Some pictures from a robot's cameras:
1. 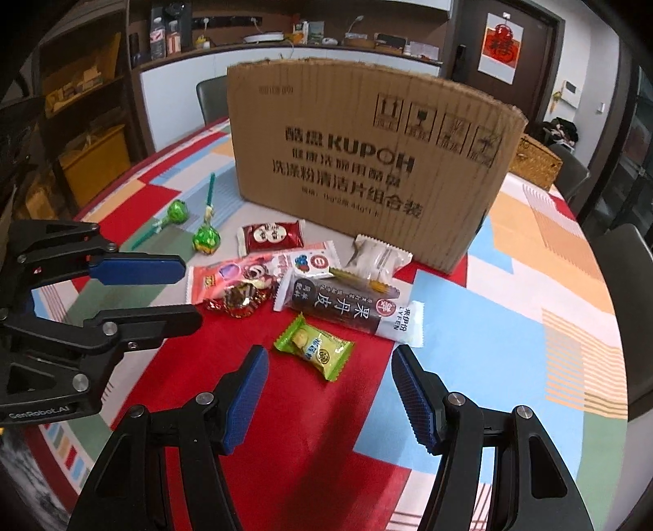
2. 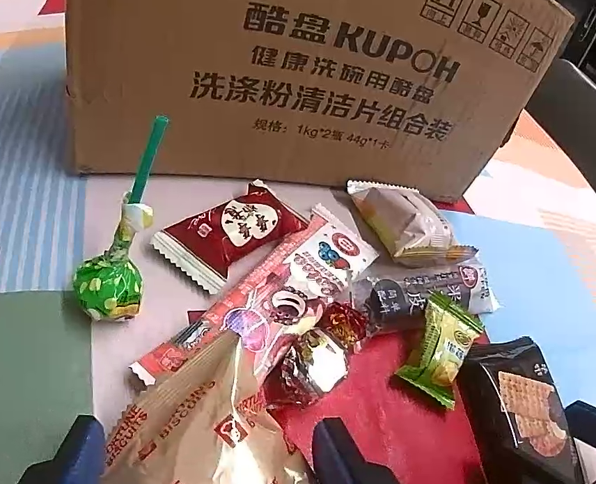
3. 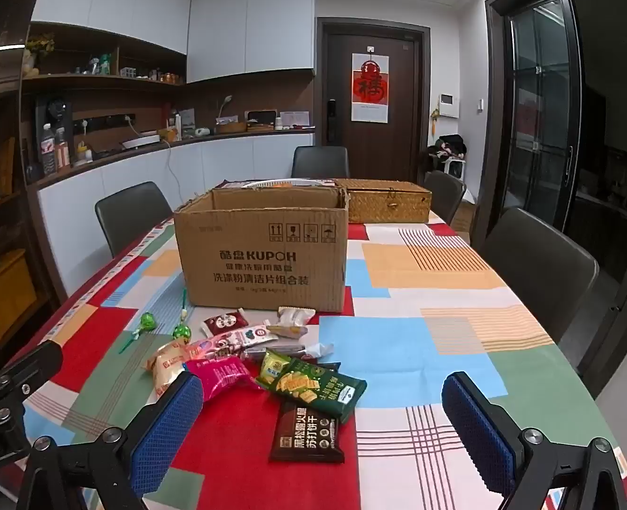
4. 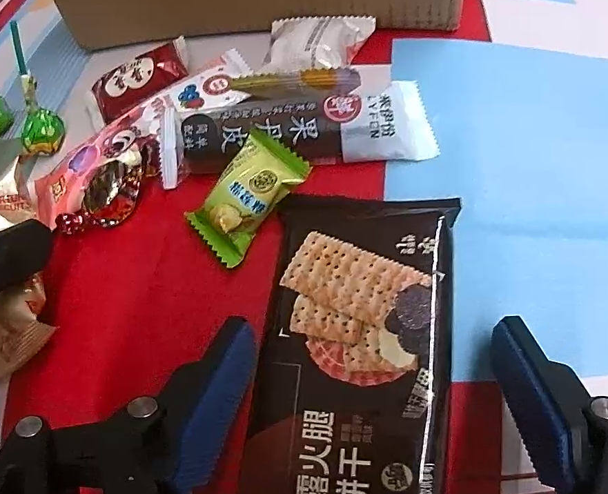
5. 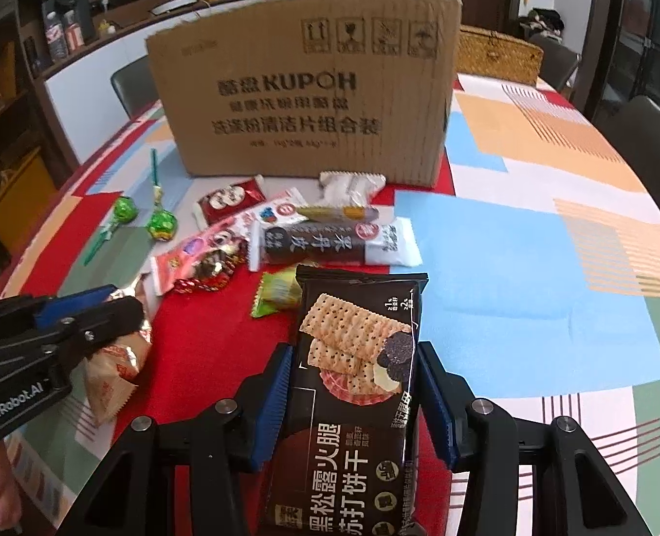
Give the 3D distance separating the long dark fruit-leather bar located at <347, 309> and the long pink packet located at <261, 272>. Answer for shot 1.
I get 7.0 cm.
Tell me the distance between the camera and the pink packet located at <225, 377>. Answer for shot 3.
Estimated at 25.5 cm.
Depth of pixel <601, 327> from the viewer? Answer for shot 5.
Its depth is about 13.6 cm.
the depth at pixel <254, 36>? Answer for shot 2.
Pixel <254, 36> sits about 15.5 cm away.
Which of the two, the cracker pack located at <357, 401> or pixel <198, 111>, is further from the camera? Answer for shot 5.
The farther one is pixel <198, 111>.
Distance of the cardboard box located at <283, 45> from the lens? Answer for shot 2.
Close to 16.1 cm.
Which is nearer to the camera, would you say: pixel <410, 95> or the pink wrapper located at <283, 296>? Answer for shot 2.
The pink wrapper located at <283, 296> sits closer.
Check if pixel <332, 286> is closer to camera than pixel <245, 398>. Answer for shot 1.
No.
